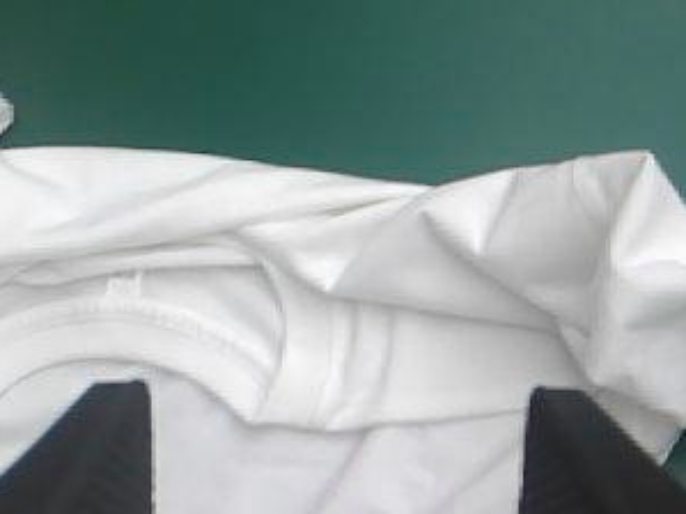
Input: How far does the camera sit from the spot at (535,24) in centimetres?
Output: 49.9 cm
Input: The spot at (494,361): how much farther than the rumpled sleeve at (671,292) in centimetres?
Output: 7.8 cm
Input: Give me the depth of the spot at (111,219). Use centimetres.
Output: 47.0 cm
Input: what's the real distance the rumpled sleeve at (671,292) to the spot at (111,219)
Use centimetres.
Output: 22.8 cm
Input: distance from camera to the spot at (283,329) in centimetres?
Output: 46.0 cm
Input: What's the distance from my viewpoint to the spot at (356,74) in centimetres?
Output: 50.3 cm
